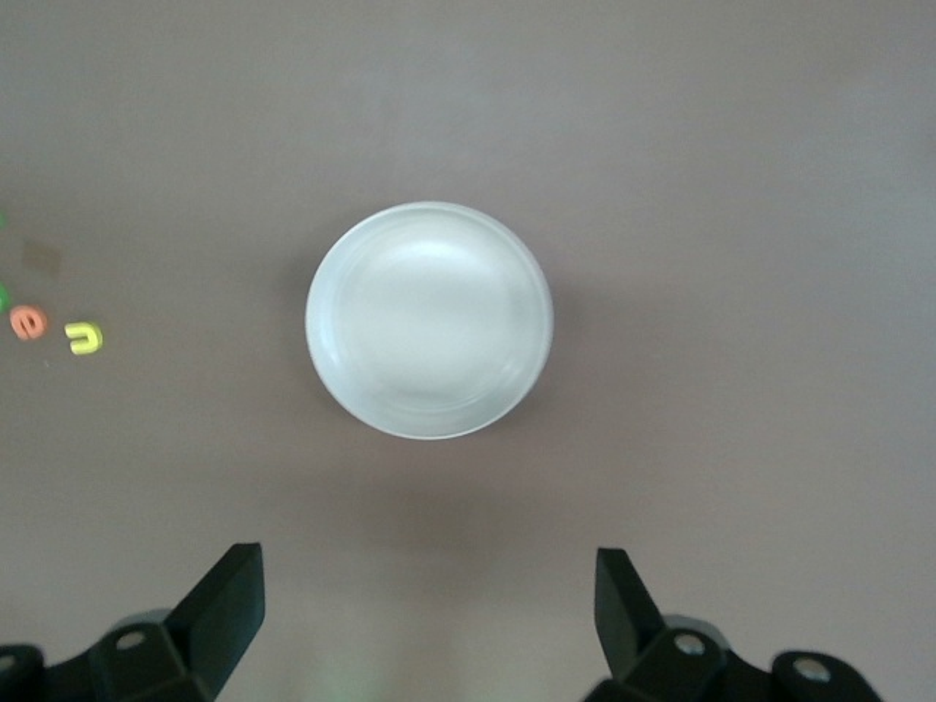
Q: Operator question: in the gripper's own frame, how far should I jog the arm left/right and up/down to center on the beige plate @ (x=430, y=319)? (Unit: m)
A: Left by 0.021 m, up by 0.051 m.
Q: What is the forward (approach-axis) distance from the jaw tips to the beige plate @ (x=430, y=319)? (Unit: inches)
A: 12.8 in.
